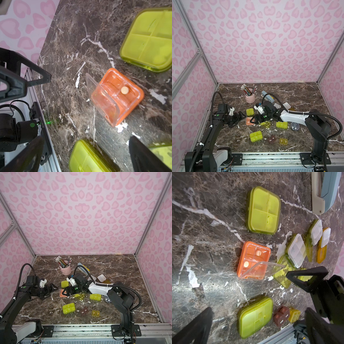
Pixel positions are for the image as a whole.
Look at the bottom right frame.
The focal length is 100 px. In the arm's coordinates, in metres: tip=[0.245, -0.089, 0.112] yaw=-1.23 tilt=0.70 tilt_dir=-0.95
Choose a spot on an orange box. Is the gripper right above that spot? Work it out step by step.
Orange box: at (253, 259)
Going straight down, the gripper lands at: (222, 274)
Error right in the image ≈ 0.056 m
Error up in the image ≈ 0.018 m
Image right, in the arm's axes = (cos(yaw), sin(yaw)) = (cos(-1.23), sin(-1.23)) = (0.334, -0.942)
Image up, in the arm's axes = (-sin(yaw), cos(yaw)) = (0.942, 0.334)
Move = error right * image right + error up * image up = 0.056 * (0.334, -0.942) + 0.018 * (0.942, 0.334) = (0.036, -0.047) m
New position = tip + move = (0.245, -0.089) + (0.036, -0.047) = (0.281, -0.136) m
Distance to move = sqrt(0.036^2 + (-0.047)^2) = 0.059 m
Lined up (within 0.02 m)? 0.059 >= 0.02, so no
